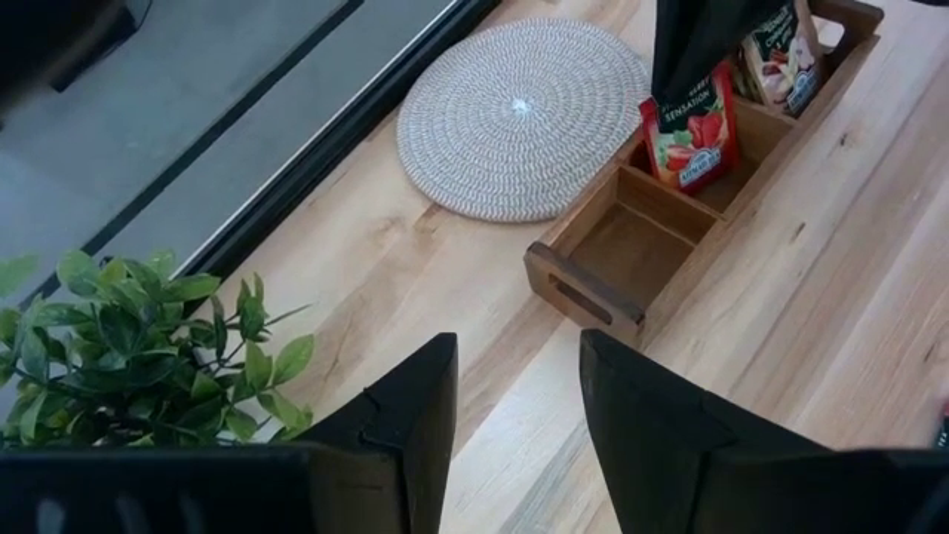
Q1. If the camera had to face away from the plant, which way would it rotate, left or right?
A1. right

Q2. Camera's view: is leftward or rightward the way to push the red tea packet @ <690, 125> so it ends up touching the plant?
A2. leftward

